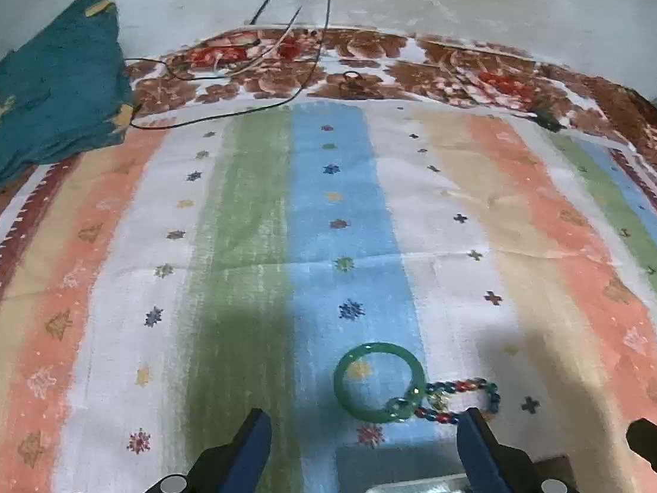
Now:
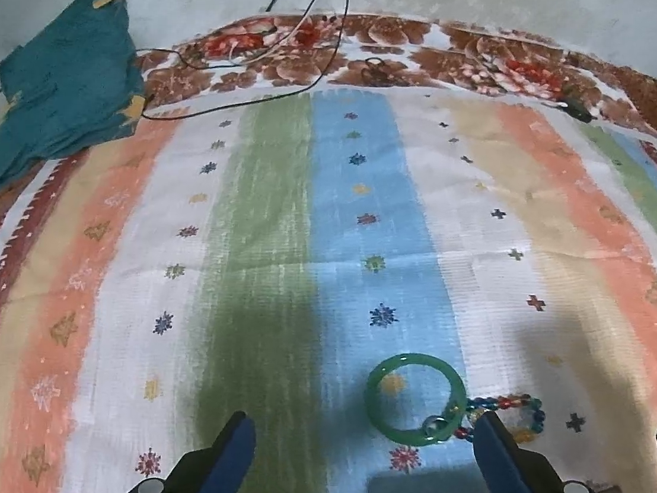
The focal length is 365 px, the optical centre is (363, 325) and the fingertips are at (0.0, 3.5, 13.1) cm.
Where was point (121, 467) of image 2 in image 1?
[113, 447]
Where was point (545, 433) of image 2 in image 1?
[500, 414]
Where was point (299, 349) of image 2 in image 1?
[275, 339]
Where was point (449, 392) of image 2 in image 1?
[410, 377]
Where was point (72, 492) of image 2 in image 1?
[68, 474]
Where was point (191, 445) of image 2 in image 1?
[179, 425]
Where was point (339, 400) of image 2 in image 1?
[311, 383]
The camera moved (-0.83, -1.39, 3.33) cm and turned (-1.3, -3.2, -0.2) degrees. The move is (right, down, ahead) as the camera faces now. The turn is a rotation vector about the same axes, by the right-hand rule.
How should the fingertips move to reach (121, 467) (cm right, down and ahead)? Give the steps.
In image 1: (113, 447)
Lens distortion: too large to triangulate
Depth by eye: about 21.2 cm
Right of the camera: about -18.0 cm
Down from the camera: about 10.5 cm
From the fingertips = (right, down, depth) - fingertips = (-18.0, 10.5, 21.2) - (0.0, 3.5, 13.1) = (-18.0, 7.0, 8.1) cm
Would the fingertips close on that exact spot? no
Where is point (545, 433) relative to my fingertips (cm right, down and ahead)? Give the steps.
In image 1: (500, 414)
Lens distortion: too large to triangulate
Depth by eye: about 24.9 cm
Right of the camera: about 14.1 cm
Down from the camera: about 8.3 cm
From the fingertips = (right, down, depth) - fingertips = (14.1, 8.3, 24.9) - (0.0, 3.5, 13.1) = (14.1, 4.8, 11.8) cm
Would the fingertips close on that exact spot? no
